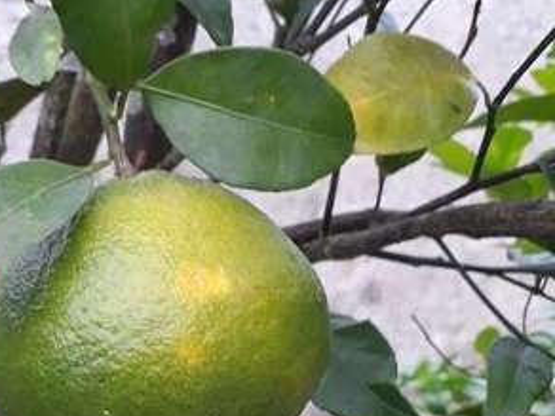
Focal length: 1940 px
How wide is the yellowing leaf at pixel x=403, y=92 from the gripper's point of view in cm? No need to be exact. 3 centimeters.
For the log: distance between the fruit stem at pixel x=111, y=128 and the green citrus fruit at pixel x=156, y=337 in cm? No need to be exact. 5 centimeters.
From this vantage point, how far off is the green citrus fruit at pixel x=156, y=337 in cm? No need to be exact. 45 centimeters.
